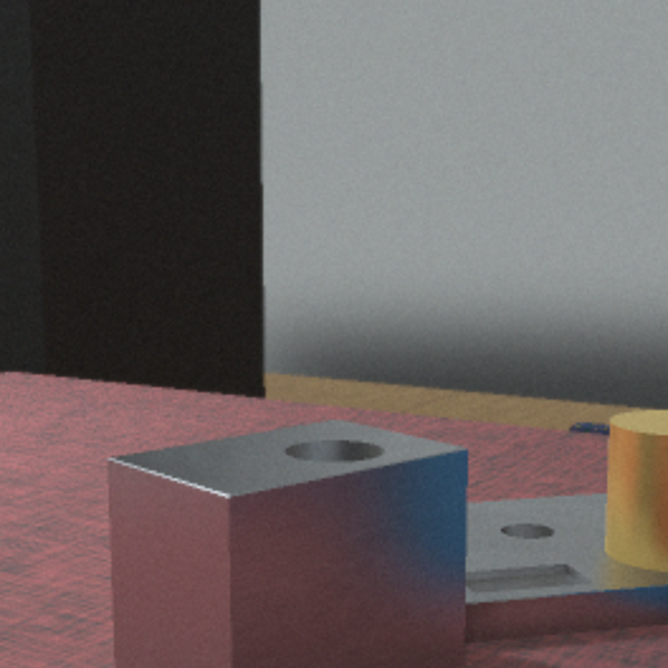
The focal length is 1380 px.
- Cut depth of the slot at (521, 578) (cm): 0.4
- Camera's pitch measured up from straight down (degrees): 82
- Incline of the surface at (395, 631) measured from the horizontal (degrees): 90
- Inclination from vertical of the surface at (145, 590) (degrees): 0
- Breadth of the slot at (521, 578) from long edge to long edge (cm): 2.6
